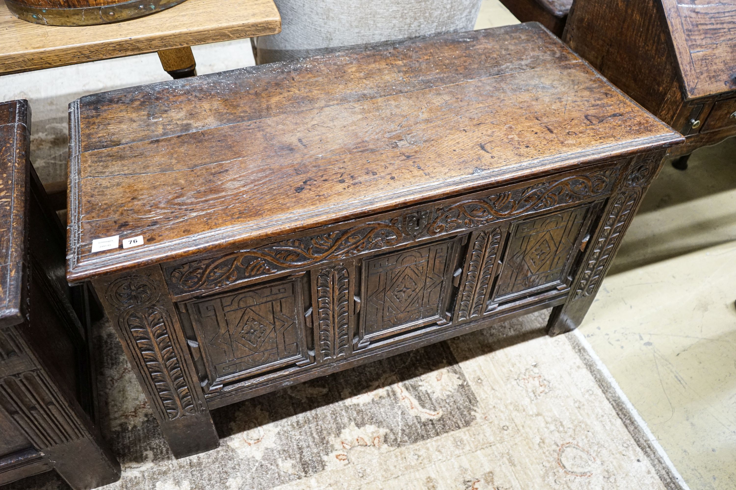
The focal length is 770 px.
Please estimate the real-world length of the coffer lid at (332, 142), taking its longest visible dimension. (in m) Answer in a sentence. The longest measurement of the coffer lid at (332, 142) is around 1.111 metres.
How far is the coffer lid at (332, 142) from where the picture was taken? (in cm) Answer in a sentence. Seen from the camera, the coffer lid at (332, 142) lies at a depth of 151.5 centimetres.
